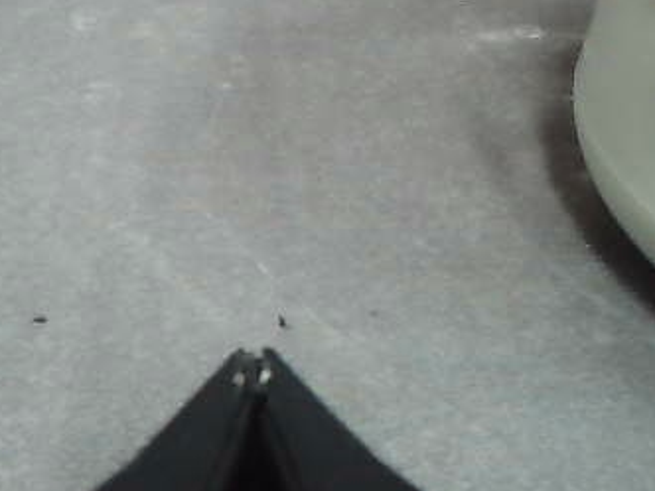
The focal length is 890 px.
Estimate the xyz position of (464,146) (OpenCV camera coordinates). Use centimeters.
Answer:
(5.2, -3.8, 34.3)

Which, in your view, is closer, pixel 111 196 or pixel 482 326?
pixel 482 326

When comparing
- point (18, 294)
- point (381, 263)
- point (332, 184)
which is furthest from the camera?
point (332, 184)

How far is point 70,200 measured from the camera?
303 mm

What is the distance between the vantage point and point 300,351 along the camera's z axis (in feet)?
0.850

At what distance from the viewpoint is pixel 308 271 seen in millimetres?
285

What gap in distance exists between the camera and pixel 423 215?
0.310 m

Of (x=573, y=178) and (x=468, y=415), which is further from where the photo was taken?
(x=573, y=178)

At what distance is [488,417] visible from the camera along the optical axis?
9.74 inches

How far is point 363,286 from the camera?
0.282 m

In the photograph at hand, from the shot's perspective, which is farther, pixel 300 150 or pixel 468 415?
pixel 300 150

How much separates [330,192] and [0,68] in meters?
0.156

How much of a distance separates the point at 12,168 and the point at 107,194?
3.8 cm

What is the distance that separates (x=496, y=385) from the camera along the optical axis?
0.256m

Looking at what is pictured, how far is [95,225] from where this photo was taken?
0.294m

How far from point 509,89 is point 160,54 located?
0.489 ft

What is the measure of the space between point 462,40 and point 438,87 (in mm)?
44

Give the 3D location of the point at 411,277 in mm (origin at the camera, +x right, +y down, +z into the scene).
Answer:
(26, 10, 286)

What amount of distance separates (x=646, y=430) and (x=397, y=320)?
0.236 ft

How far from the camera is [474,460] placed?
0.237 m

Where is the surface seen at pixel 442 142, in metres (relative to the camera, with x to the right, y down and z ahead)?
(0.044, -0.039, 0.345)

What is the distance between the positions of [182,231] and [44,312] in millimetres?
54

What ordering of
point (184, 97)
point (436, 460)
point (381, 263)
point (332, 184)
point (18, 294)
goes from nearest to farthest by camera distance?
point (436, 460) < point (18, 294) < point (381, 263) < point (332, 184) < point (184, 97)
